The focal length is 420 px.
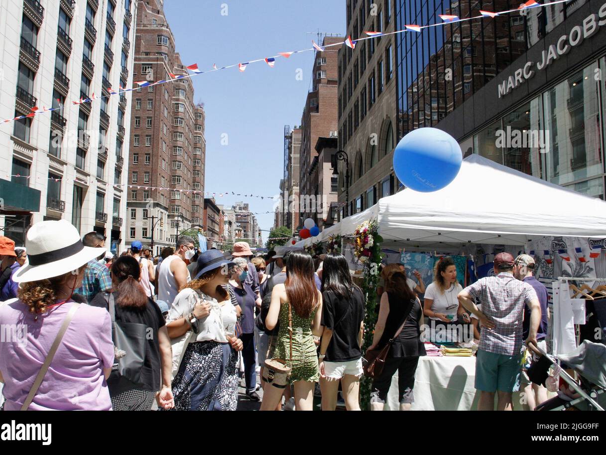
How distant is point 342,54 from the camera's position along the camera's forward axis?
4322 centimetres

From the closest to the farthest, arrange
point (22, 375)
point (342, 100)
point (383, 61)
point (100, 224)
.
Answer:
point (22, 375) < point (383, 61) < point (100, 224) < point (342, 100)

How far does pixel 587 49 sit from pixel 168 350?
483 inches

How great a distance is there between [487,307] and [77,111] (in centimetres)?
3411

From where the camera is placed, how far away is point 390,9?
2714 cm

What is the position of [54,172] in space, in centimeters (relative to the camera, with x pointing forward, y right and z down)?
(2910, -1733, -382)

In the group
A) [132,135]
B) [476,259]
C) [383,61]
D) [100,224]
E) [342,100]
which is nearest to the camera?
[476,259]

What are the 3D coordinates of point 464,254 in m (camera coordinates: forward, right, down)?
(9.73, 3.75, 0.62)

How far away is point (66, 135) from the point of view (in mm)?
29670

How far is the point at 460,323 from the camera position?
6.08 metres

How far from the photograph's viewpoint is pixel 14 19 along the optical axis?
23238 millimetres

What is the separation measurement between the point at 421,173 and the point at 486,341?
90.5 inches

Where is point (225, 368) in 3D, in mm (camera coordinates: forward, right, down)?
(3577, -659, 1205)

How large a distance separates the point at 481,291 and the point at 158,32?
81.2 m

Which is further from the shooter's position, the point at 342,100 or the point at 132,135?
the point at 132,135

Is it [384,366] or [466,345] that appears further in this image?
[466,345]

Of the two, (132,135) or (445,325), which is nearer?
(445,325)

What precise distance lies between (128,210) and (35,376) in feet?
245

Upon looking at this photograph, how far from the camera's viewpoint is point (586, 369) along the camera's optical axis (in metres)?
3.91

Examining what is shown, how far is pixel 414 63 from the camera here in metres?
23.2

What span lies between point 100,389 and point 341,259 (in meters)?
2.73

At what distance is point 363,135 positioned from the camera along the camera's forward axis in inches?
1336

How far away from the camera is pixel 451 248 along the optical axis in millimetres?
9941
